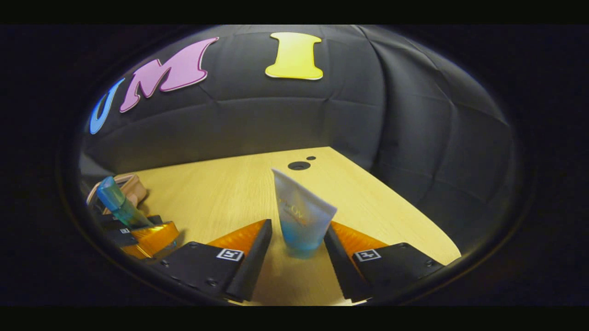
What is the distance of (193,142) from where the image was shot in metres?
0.378

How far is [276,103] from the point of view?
374 millimetres

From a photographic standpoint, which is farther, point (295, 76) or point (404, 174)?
point (404, 174)

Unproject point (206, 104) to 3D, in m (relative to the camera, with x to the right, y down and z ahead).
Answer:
(-0.278, -0.258, 0.301)

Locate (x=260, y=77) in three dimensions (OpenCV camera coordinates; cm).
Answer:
(-10.2, -33.5, 29.4)

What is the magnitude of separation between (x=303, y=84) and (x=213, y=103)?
11.55 inches

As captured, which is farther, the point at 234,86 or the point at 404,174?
the point at 404,174

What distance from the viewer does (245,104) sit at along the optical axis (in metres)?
0.349

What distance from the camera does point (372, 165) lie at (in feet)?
2.266

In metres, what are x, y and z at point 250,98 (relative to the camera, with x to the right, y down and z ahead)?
(-0.134, -0.270, 0.338)

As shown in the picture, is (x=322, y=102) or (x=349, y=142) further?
(x=349, y=142)

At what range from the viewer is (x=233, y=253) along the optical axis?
2.78 inches

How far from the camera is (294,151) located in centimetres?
50.3

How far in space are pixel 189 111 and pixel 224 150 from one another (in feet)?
0.738

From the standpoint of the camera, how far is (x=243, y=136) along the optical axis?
1.410 feet

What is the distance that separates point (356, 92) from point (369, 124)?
0.599ft

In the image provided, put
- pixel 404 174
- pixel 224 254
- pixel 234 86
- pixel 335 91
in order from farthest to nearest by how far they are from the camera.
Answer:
pixel 404 174
pixel 335 91
pixel 234 86
pixel 224 254

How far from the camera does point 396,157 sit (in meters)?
0.528

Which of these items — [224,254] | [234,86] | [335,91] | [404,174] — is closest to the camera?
[224,254]

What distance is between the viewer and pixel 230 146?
445 mm

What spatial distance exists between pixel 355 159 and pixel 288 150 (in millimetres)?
347

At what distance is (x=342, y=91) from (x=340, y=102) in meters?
0.056

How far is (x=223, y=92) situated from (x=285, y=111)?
22.1 centimetres
